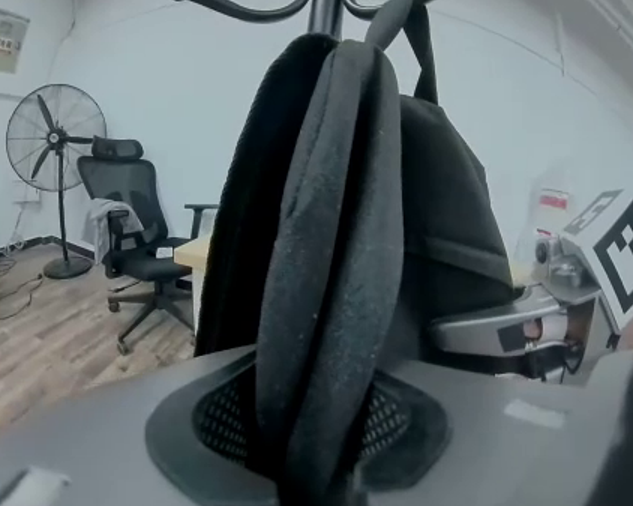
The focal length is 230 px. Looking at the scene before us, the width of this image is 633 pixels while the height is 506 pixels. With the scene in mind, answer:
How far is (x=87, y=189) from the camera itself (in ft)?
2.600

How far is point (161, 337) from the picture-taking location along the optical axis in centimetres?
101.3

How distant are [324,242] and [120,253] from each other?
125.4cm

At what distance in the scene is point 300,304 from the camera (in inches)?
2.82

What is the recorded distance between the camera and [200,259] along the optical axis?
329 millimetres

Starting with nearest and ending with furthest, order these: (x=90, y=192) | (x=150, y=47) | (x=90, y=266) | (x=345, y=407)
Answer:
(x=345, y=407)
(x=90, y=192)
(x=150, y=47)
(x=90, y=266)

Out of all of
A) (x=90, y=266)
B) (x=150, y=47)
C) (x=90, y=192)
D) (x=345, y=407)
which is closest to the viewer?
(x=345, y=407)

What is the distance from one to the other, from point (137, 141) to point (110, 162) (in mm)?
246

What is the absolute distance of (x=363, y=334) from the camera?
0.236 feet

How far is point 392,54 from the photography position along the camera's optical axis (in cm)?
99.6

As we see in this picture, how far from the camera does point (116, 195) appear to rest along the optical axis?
3.130ft

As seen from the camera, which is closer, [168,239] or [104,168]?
[104,168]

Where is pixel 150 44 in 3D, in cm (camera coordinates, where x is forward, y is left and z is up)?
(93.7, 111.3, 144.4)

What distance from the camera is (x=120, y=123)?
1.094 m

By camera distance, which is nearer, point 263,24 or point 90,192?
point 90,192

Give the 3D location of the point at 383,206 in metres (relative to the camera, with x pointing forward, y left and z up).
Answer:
(0.075, -0.023, 0.016)

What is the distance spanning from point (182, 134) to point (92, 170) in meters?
0.575

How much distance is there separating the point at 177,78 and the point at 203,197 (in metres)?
0.813

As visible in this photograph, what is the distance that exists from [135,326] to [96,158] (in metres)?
0.971

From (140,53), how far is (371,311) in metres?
2.068

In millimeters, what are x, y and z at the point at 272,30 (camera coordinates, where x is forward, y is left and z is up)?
(961, 225, 1305)

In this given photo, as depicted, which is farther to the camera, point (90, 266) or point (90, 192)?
point (90, 266)

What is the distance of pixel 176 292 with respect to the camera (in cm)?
120.6
